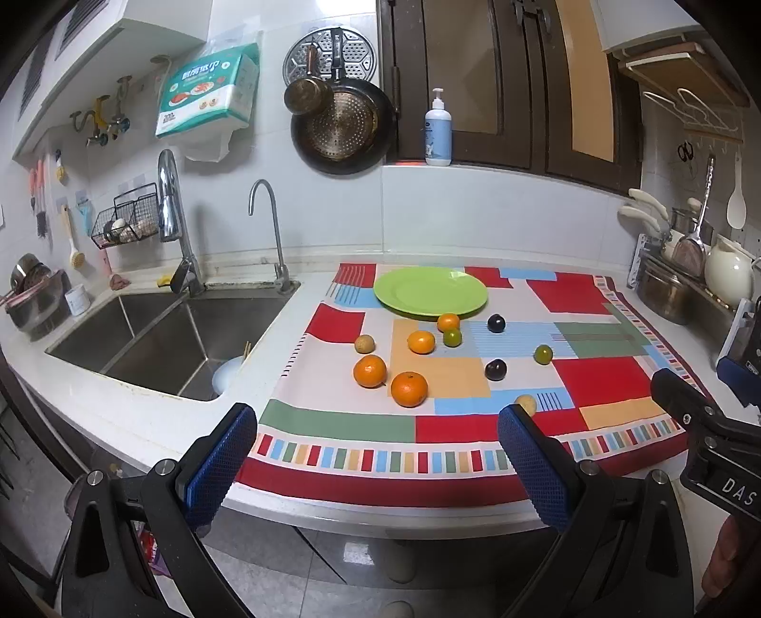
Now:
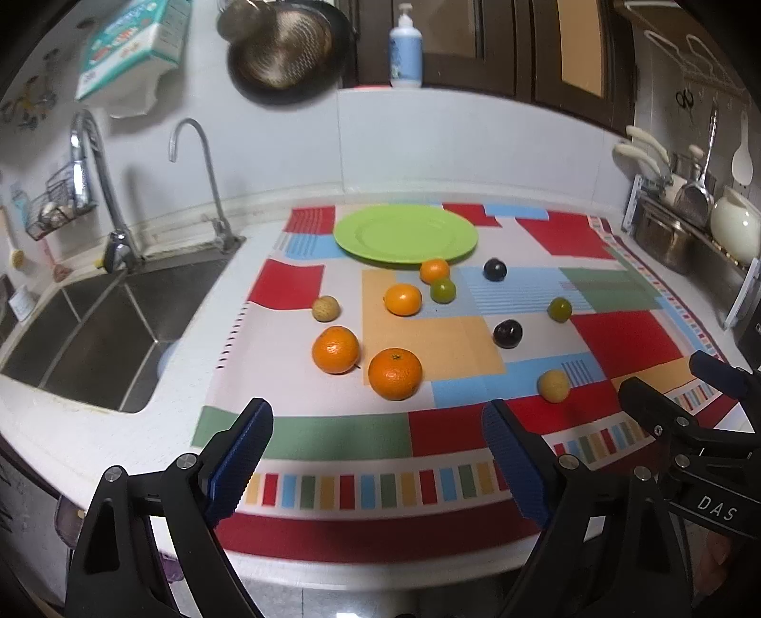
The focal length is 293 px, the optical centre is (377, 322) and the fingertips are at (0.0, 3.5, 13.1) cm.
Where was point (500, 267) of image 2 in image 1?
[500, 321]
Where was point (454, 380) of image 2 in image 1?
[451, 398]
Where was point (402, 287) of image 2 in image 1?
[422, 333]
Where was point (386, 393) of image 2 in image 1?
[401, 401]
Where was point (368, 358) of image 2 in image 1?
[392, 378]
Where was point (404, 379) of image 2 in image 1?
[414, 391]
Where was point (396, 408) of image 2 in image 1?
[408, 412]
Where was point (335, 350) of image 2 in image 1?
[370, 369]
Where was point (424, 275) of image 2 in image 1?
[440, 325]
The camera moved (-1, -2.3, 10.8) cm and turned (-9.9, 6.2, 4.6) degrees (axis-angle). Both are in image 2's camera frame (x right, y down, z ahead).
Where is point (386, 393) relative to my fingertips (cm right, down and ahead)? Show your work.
Same point in image 1: (401, 401)
Lens distortion: small
Corrected for the turn = (401, 401) rotated by (9.9, -6.2, -4.6) degrees = (373, 348)
Parallax in y = 348 - 393 = -45 px
Pixels from centre = 348 - 322 = 26 px
Depth = (focal length * move down - pixels from centre * move ahead) / parallax = (293 * (-2.3) - 26 * 10.8) / (-45) = (-673.9 - 280.8) / (-45) = -954.7 / (-45) = 21.2 cm
Right of the camera ≈ 0.7 cm
Down from the camera ≈ 5.3 cm
Offset = (right, down, depth) - fingertips = (0.7, 5.3, 21.2) - (0.0, 3.5, 13.1) = (0.7, 1.8, 8.1) cm
Between the fingers? no
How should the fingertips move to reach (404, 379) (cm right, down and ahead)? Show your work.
Same point in image 1: (414, 391)
Lens distortion: small
Corrected for the turn = (414, 391) rotated by (9.9, -6.2, -4.6) degrees = (385, 337)
Parallax in y = 337 - 379 = -42 px
Pixels from centre = 337 - 322 = 15 px
Depth = (focal length * move down - pixels from centre * move ahead) / parallax = (293 * (-2.3) - 15 * 10.8) / (-42) = (-673.9 - 162) / (-42) = -835.9 / (-42) = 19.9 cm
Right of the camera = (x - centre x) * depth / focal length = (404 - 377) * 19.9 / 293 = 1.8 cm
Down from the camera = (y - centre y) * depth / focal length = (379 - 322) * 19.9 / 293 = 3.9 cm
Offset = (right, down, depth) - fingertips = (1.8, 3.9, 19.9) - (0.0, 3.5, 13.1) = (1.8, 0.4, 6.8) cm
Between the fingers? no
